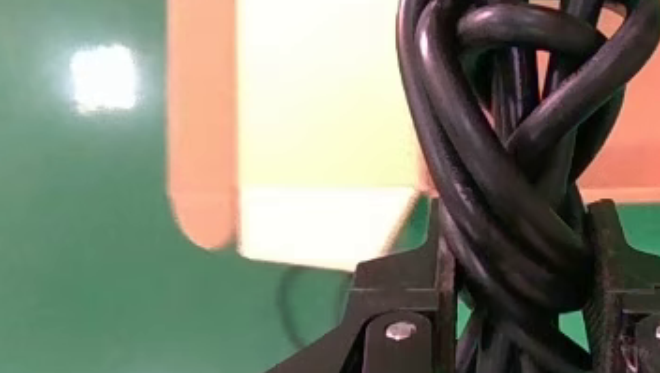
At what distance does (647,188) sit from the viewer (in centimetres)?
37.7

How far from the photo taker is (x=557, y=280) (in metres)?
0.14

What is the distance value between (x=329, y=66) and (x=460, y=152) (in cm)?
32.6

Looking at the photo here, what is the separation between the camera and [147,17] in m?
0.55

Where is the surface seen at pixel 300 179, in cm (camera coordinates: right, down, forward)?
(-1.4, -0.4, 47.9)

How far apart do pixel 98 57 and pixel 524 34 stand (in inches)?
18.51

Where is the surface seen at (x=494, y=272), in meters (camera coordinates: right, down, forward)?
(0.029, 0.015, 0.140)

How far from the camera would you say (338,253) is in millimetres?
458

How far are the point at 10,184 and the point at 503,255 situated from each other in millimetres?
534

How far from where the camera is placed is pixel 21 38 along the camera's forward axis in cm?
60.5

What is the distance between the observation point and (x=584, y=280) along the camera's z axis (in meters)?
0.14

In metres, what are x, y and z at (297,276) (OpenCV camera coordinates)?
(-0.017, 0.053, 0.490)

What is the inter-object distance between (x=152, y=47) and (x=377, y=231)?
0.21 meters

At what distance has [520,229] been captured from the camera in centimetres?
13.7

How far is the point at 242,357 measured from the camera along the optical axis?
0.51 meters

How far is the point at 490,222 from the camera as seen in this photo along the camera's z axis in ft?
0.46
